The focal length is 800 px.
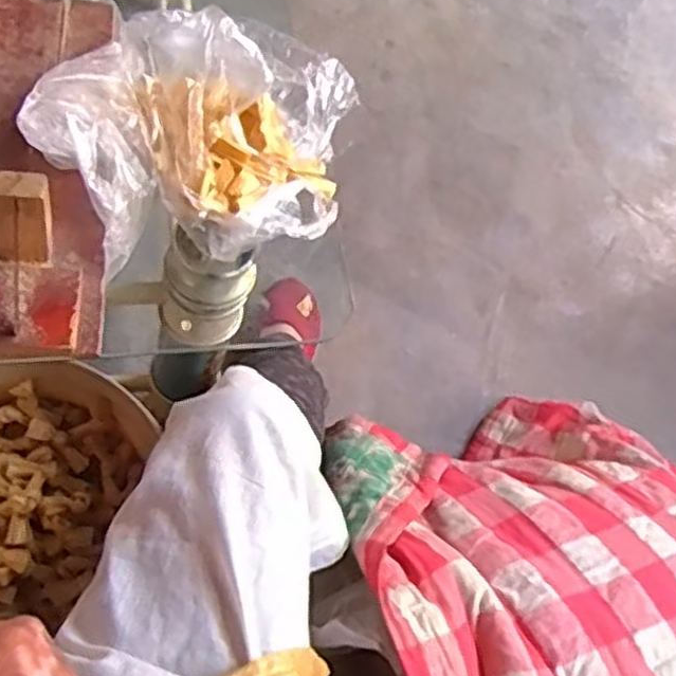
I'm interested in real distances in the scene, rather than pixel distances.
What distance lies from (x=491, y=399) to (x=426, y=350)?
108 millimetres

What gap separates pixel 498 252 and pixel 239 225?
0.72 meters

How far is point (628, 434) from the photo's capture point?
1.10 m

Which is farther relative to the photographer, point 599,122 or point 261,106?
point 599,122

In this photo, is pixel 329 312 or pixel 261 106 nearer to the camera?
pixel 261 106

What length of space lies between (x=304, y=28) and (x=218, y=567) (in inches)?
41.39

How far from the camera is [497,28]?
57.44 inches

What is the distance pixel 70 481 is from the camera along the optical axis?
2.391 ft

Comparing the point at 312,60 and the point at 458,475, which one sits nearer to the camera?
the point at 312,60

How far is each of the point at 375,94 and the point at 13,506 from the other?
92.7 cm

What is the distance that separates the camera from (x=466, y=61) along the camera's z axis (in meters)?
1.41

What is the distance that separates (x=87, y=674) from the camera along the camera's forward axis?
18.36 inches

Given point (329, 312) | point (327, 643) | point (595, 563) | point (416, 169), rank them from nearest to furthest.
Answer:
point (327, 643)
point (595, 563)
point (329, 312)
point (416, 169)

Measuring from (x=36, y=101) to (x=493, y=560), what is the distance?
56.9 centimetres

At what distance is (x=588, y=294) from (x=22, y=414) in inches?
33.64

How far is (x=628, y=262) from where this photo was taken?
129.7cm

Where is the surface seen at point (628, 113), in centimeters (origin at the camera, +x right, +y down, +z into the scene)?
(48.7, -38.8, 144.2)

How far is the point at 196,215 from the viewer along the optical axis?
24.03 inches

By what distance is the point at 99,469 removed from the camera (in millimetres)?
744

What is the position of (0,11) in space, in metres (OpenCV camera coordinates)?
(-0.303, -0.294, 0.668)

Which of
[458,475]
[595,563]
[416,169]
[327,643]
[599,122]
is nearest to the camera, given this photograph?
[327,643]

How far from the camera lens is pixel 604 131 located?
4.640 ft

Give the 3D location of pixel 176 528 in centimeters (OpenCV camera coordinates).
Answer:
(-11.4, 13.2, 55.5)
